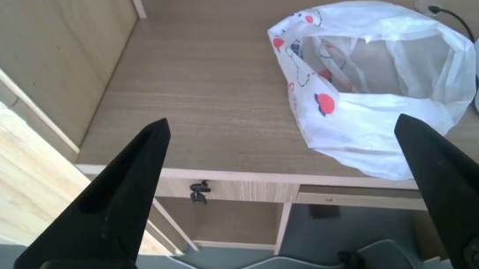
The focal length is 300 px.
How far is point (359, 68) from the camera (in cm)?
49.3
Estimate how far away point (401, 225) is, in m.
1.07
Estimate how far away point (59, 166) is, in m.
0.42
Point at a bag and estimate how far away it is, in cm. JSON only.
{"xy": [370, 72], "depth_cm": 49.3}
